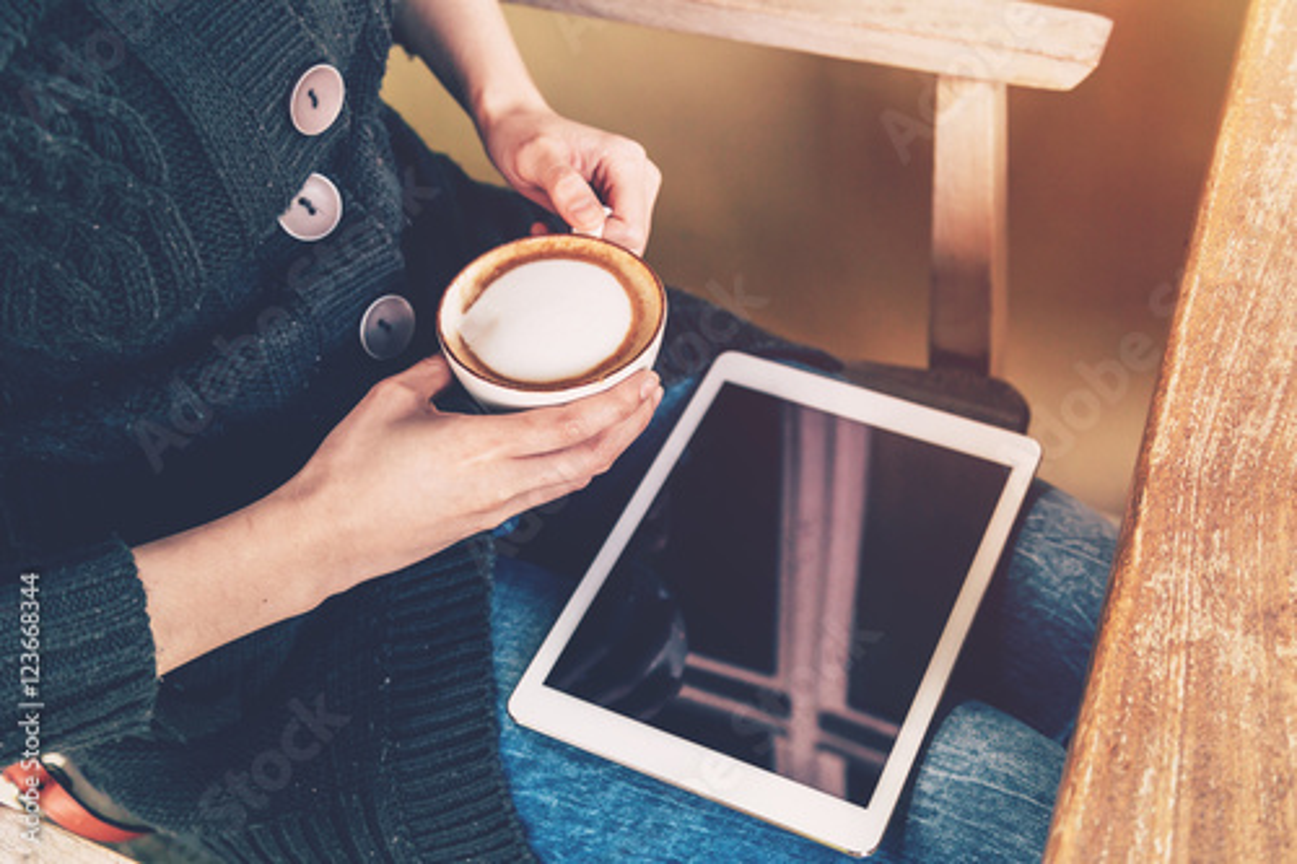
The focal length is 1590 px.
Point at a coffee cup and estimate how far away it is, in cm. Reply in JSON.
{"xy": [551, 320], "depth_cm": 66.5}
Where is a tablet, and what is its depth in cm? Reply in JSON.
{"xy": [784, 598], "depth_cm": 73.6}
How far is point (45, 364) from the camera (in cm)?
66.8
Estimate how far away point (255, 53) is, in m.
0.664
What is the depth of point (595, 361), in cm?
65.7
